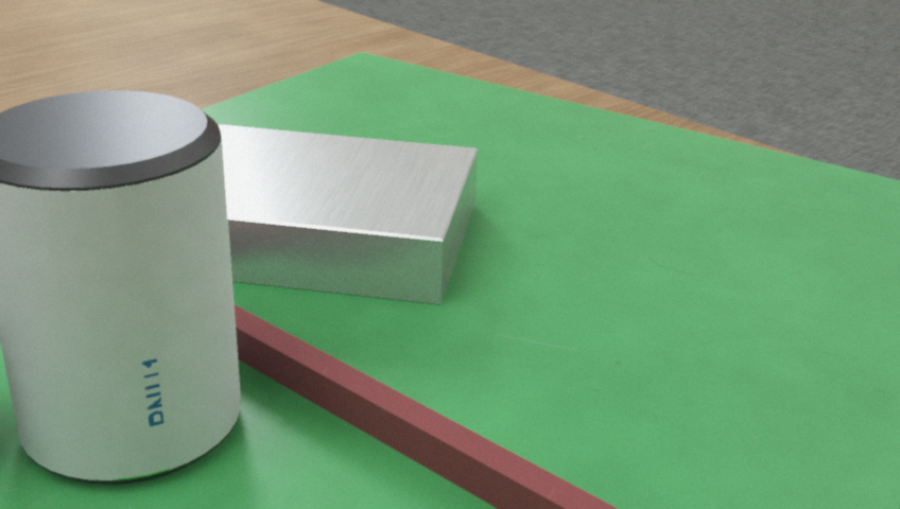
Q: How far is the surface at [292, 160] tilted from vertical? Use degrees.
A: 90 degrees
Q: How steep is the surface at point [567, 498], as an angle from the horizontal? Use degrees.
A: 0 degrees
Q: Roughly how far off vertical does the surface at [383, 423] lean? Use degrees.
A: 0 degrees
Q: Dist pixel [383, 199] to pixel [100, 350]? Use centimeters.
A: 18 centimeters
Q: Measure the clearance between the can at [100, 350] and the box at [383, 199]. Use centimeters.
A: 7 centimeters
